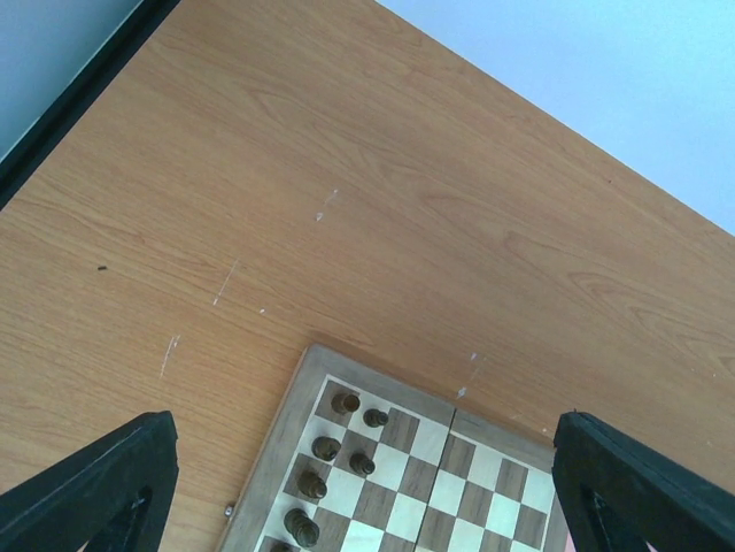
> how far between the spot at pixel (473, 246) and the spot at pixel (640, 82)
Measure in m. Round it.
Approximately 0.27 metres.
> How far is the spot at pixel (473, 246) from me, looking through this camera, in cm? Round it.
Approximately 49 centimetres.
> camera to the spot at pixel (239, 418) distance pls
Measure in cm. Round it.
Approximately 37 centimetres.
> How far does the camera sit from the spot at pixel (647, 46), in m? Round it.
Approximately 0.47 metres.
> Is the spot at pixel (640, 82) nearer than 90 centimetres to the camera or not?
Yes.
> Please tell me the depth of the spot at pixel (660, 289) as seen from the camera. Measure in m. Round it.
Approximately 0.56 metres.
